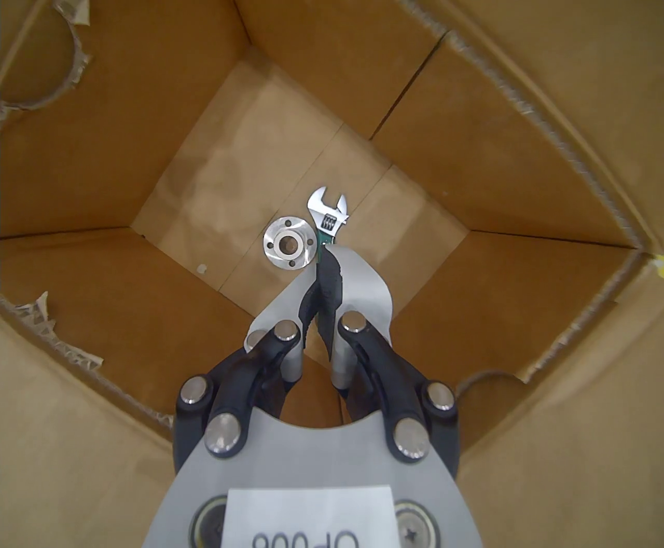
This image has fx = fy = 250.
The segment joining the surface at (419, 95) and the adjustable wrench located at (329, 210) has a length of 133mm.
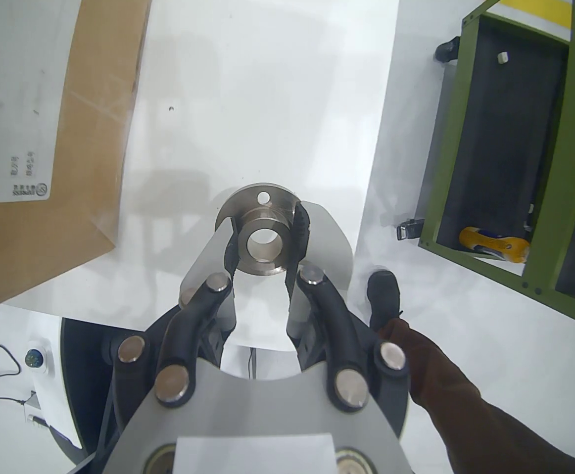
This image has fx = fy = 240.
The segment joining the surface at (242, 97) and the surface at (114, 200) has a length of 133mm.
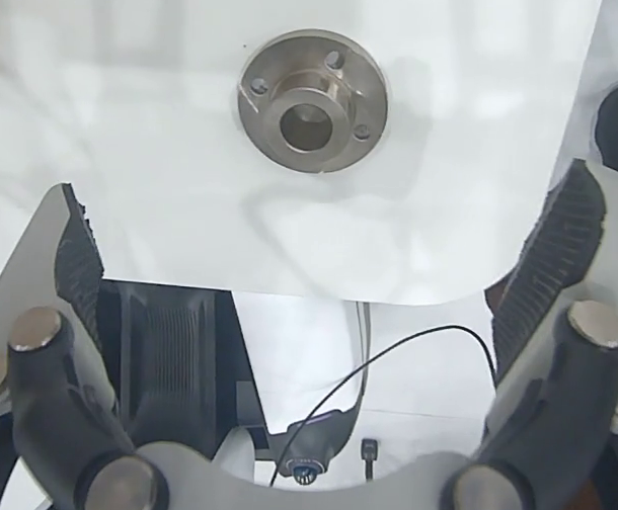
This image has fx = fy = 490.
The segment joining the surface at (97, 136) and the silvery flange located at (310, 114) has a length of 96mm.
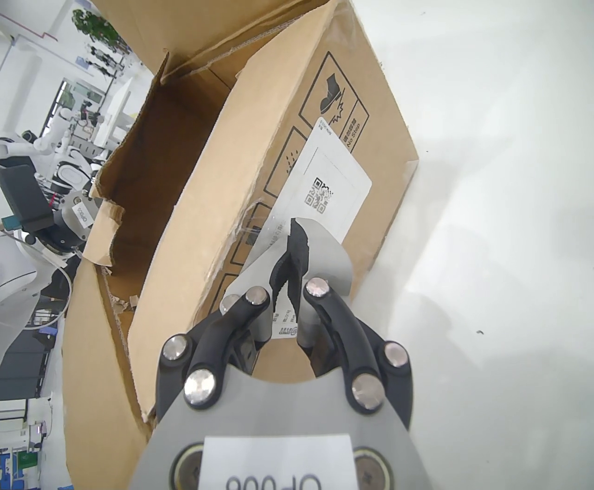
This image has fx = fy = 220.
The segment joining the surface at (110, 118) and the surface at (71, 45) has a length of 5655mm.
